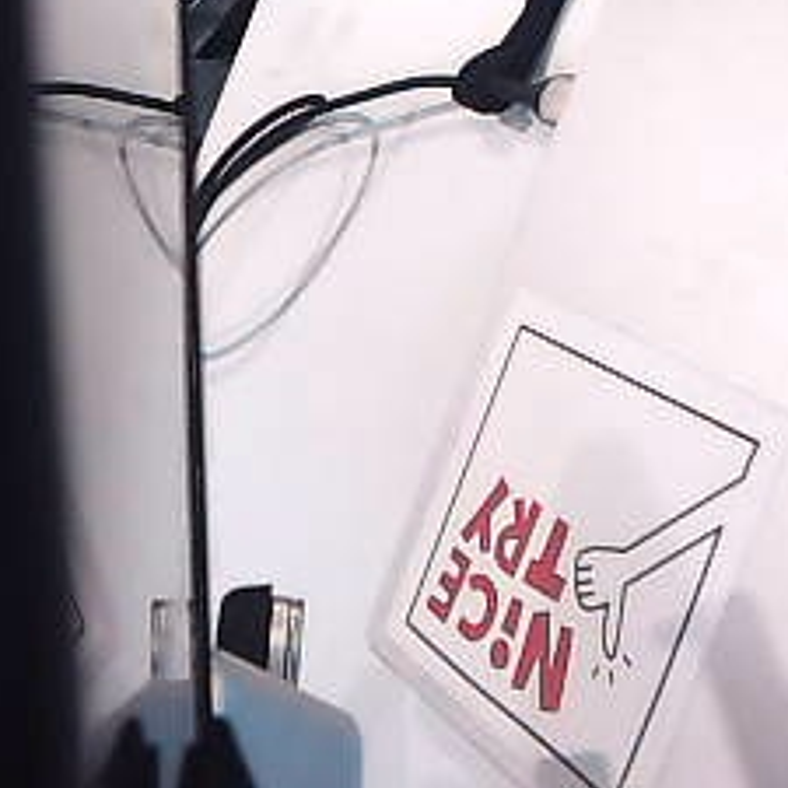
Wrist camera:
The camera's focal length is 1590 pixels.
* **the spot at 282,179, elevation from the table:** 0.0 cm
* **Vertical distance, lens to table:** 23.1 cm
